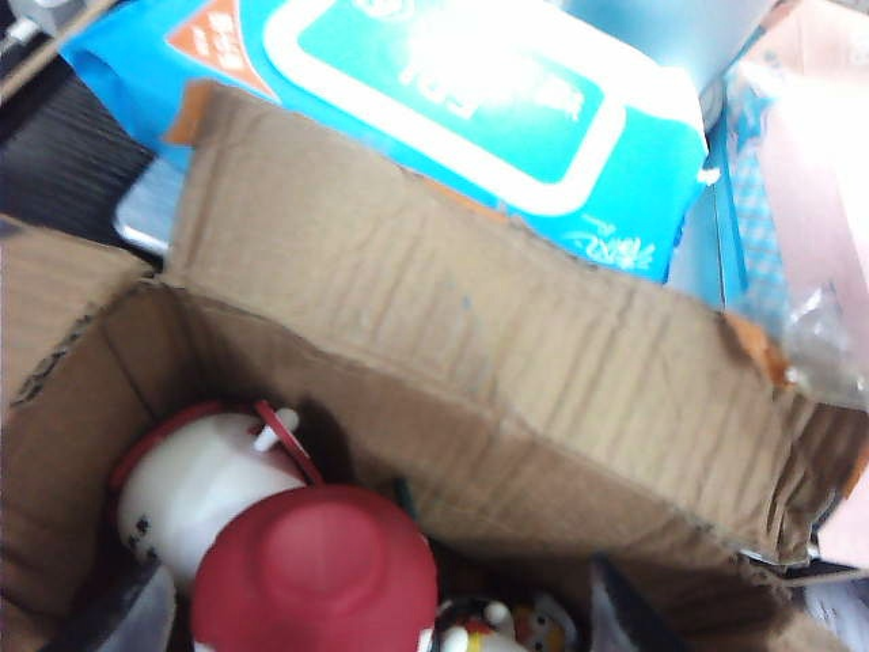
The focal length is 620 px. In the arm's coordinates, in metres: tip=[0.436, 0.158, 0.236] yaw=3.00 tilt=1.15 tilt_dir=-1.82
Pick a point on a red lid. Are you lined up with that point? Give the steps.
Red lid: pixel (323, 569)
Going straight down, the gripper lands at: (339, 629)
Gap right in the picture ≈ -0.006 m
Gap up in the picture ≈ 0.013 m
Picture right, in the arm's axes = (cos(yaw), sin(yaw)) = (cos(3.00), sin(3.00)) = (-0.990, 0.141)
Picture up, in the arm's axes = (-sin(yaw), cos(yaw)) = (-0.141, -0.990)
Move = gap right × picture right + gap up × picture up = -0.006 × (-0.990, 0.141) + 0.013 × (-0.141, -0.990) = (0.004, -0.014) m
New position = tip + move = (0.436, 0.158) + (0.004, -0.014) = (0.440, 0.144) m
Distance to move = √(0.004² + (-0.014)²) = 0.015 m
Lined up (within 0.02 m)? 0.015 < 0.02, so yes
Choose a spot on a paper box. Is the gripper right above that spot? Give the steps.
Paper box: pixel (565, 410)
Going straight down, the gripper lands at: (339, 629)
Gap right in the picture ≈ 0.055 m
Gap up in the picture ≈ 0.054 m
Picture right, in the arm's axes = (cos(yaw), sin(yaw)) = (cos(3.00), sin(3.00)) = (-0.990, 0.141)
Picture up, in the arm's axes = (-sin(yaw), cos(yaw)) = (-0.141, -0.990)
Move = gap right × picture right + gap up × picture up = 0.055 × (-0.990, 0.141) + 0.054 × (-0.141, -0.990) = (-0.062, -0.046) m
New position = tip + move = (0.436, 0.158) + (-0.062, -0.046) = (0.374, 0.112) m
Distance to move = √((-0.062)² + (-0.046)²) = 0.077 m
Lined up (within 0.02 m)? 0.077 ≥ 0.02, so no
